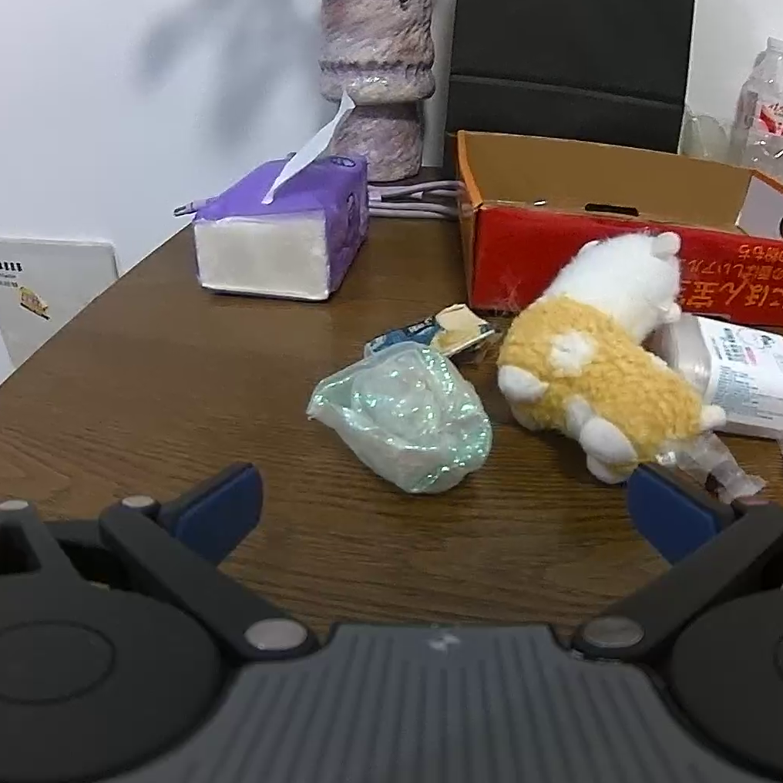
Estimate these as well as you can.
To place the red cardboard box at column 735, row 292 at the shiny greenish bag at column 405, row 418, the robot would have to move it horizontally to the left in the image.
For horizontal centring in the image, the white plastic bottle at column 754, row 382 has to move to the left.
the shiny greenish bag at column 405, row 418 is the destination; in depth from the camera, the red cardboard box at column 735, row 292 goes closer
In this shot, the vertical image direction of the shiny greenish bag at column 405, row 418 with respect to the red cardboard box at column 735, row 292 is down.
